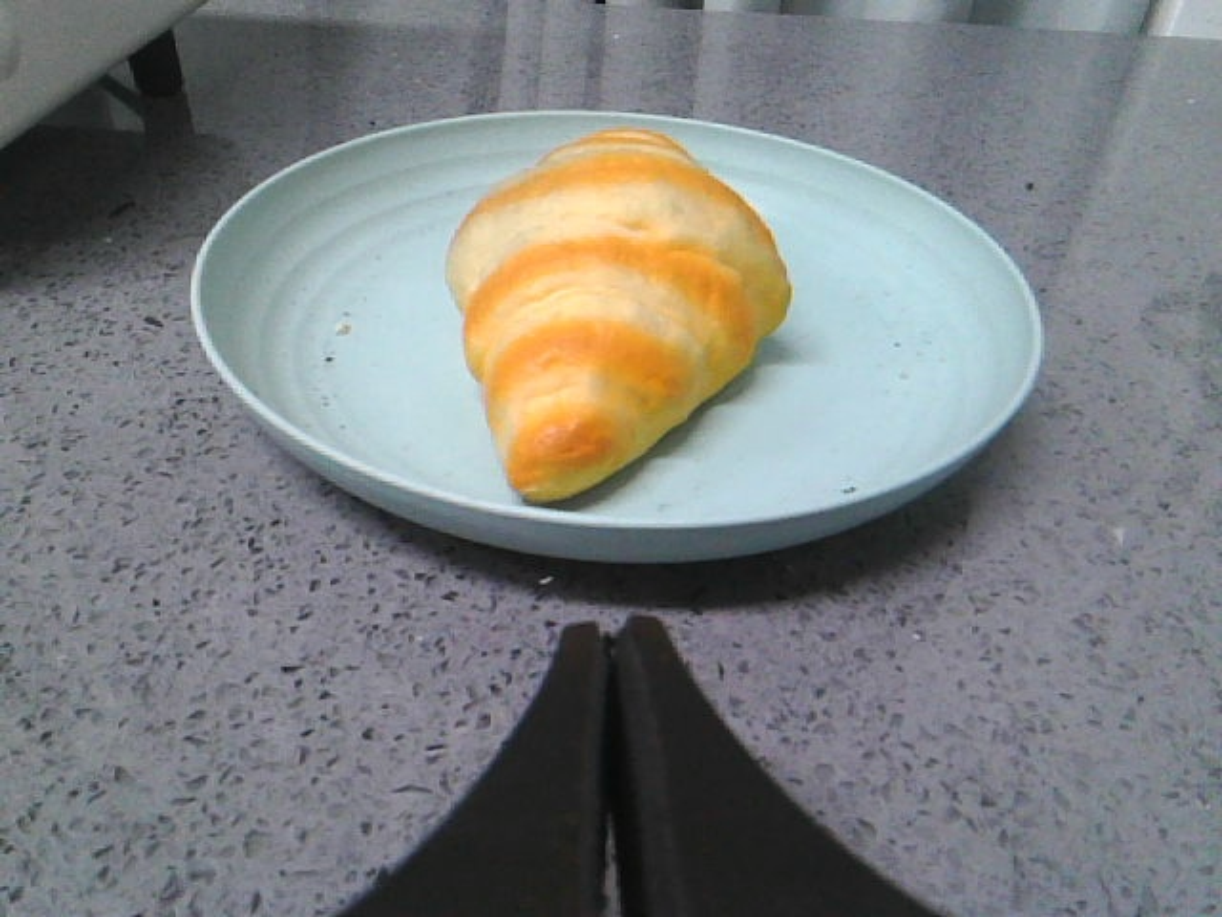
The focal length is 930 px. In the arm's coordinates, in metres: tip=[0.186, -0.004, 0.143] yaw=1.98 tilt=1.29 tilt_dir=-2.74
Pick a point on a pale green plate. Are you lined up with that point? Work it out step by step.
Pale green plate: at (898, 409)
Where the gripper would land if it went straight down: (616, 859)
Error right in the picture: about 0.071 m
Error up in the picture: about 0.112 m
Picture right, in the arm's axes = (cos(yaw), sin(yaw)) = (cos(1.98), sin(1.98)) = (-0.398, 0.917)
Picture up, in the arm's axes = (-sin(yaw), cos(yaw)) = (-0.917, -0.398)
Move = error right * picture right + error up * picture up = 0.071 * (-0.398, 0.917) + 0.112 * (-0.917, -0.398) = (-0.131, 0.021) m
Target = tip + move = (0.186, -0.004) + (-0.131, 0.021) = (0.055, 0.017) m
Length of the move = sqrt((-0.131)^2 + 0.021^2) = 0.133 m
Lined up (within 0.02 m)? 0.133 >= 0.02, so no
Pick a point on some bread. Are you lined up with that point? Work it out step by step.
Bread: at (608, 308)
Where the gripper would land if it went straight down: (616, 859)
Error right in the picture: about -0.001 m
Error up in the picture: about 0.098 m
Picture right, in the arm's axes = (cos(yaw), sin(yaw)) = (cos(1.98), sin(1.98)) = (-0.398, 0.917)
Picture up, in the arm's axes = (-sin(yaw), cos(yaw)) = (-0.917, -0.398)
Move = error right * picture right + error up * picture up = -0.001 * (-0.398, 0.917) + 0.098 * (-0.917, -0.398) = (-0.089, -0.040) m
Target = tip + move = (0.186, -0.004) + (-0.089, -0.040) = (0.097, -0.044) m
Length of the move = sqrt((-0.089)^2 + (-0.040)^2) = 0.098 m
Lined up (within 0.02 m)? 0.098 >= 0.02, so no
